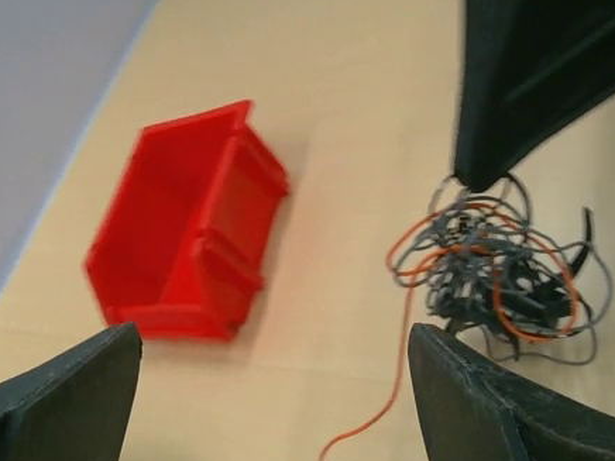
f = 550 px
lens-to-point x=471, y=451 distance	95 millimeters
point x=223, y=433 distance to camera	371 millimeters
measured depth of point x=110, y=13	777 millimeters
